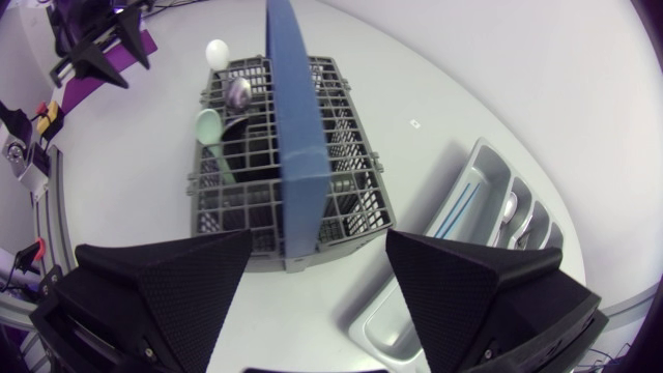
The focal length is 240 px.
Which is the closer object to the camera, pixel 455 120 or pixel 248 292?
pixel 248 292

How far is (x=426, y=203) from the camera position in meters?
0.317

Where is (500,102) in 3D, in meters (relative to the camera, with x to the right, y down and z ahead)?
(0.452, -0.184, 0.449)

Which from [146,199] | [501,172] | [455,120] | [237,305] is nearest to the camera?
[237,305]

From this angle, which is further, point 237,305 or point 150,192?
point 150,192

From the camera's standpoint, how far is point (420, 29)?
0.508 metres

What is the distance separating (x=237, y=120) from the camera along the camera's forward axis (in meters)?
0.193

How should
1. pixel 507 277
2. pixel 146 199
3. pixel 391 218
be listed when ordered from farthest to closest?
pixel 146 199, pixel 391 218, pixel 507 277

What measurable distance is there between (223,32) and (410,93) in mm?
491

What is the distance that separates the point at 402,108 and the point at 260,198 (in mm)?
348

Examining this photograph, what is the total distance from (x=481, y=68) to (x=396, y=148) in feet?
1.197

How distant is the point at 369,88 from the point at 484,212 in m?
0.307

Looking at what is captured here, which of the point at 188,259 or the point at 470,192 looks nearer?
the point at 188,259

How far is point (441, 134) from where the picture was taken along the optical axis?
1.298ft

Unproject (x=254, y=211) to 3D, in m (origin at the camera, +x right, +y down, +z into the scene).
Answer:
(-0.047, 0.026, 0.158)

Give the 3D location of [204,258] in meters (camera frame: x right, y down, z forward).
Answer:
(-0.036, 0.026, 0.063)

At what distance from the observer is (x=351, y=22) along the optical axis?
0.597 m

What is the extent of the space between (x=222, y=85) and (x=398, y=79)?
379mm

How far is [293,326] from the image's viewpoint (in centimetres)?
21.8

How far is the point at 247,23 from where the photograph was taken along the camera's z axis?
0.532m

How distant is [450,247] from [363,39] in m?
0.608

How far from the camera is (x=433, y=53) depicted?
20.73 inches

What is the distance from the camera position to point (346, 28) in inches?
22.21
